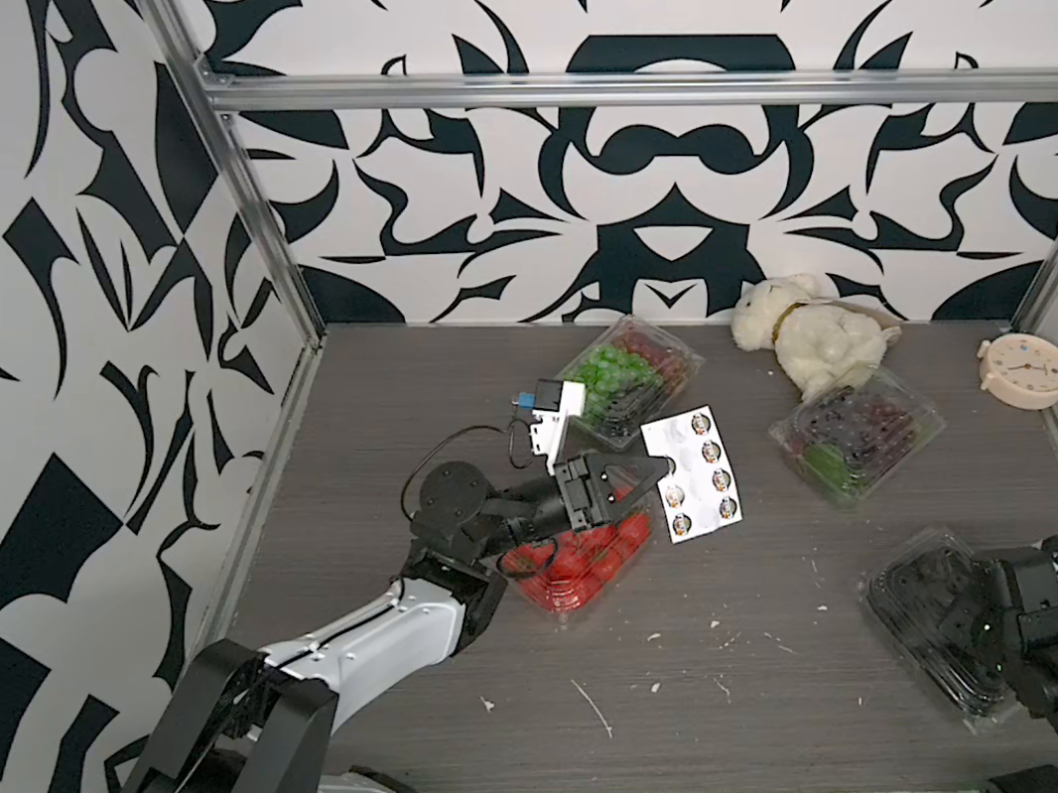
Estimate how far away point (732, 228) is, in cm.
113.4
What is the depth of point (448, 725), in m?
0.844
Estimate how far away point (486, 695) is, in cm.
86.3
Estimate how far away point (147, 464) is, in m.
0.871
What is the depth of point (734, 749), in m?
0.827
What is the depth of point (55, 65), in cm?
72.7
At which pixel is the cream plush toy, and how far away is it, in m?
(825, 338), 1.063 m
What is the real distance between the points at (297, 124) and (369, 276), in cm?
25.7
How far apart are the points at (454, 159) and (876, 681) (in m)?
0.861
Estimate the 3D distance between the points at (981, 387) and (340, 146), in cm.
98.6
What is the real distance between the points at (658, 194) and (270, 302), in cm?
62.0
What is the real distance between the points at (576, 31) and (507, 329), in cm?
49.2
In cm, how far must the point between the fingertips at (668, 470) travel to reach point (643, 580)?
28.8
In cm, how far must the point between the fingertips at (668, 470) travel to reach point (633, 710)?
32.0
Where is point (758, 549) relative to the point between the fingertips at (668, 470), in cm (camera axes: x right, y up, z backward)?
12.8, -12.6, -26.7
